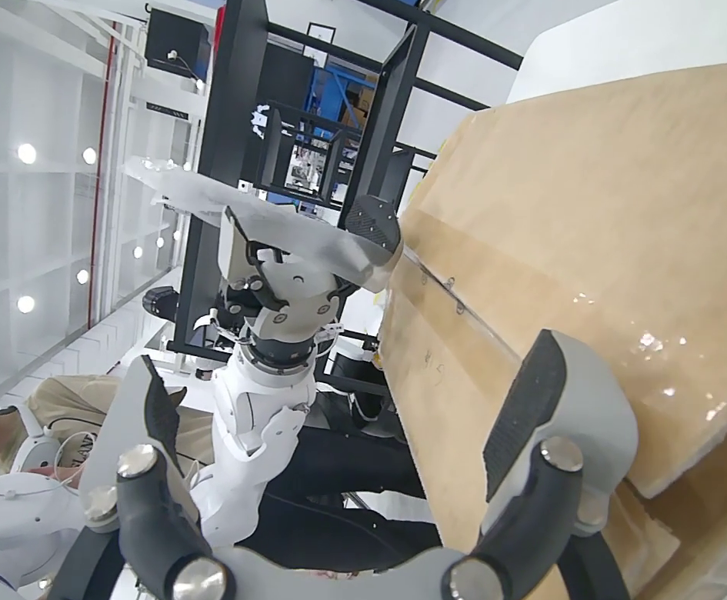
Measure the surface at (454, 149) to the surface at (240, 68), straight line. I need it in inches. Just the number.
25.5
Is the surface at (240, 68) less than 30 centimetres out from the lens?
nope
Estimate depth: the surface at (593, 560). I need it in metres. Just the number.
0.069
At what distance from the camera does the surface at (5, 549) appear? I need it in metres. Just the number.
0.397
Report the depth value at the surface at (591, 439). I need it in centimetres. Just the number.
7.1
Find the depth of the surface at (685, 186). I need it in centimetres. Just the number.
11.3
